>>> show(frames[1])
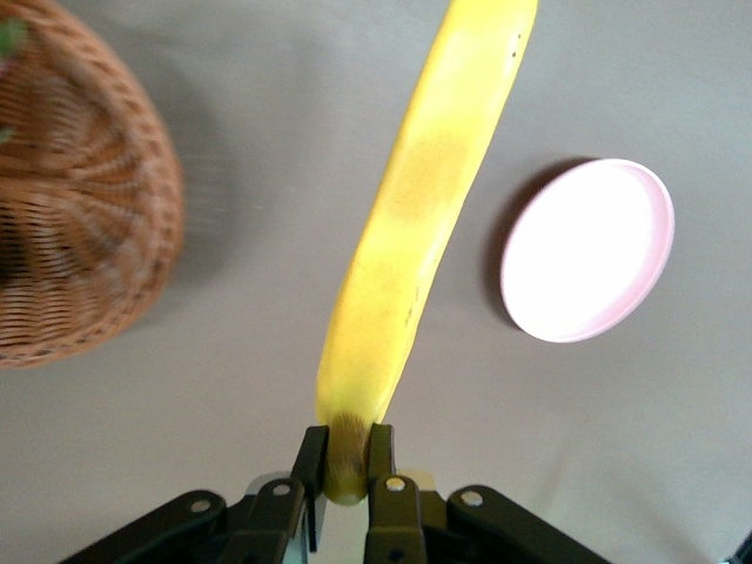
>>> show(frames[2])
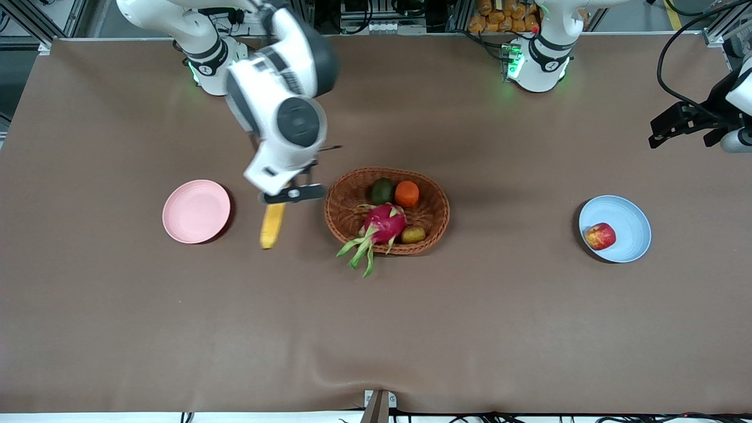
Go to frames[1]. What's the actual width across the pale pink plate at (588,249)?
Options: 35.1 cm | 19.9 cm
19.9 cm
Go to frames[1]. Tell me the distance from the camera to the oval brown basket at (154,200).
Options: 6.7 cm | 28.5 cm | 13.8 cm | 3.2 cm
28.5 cm
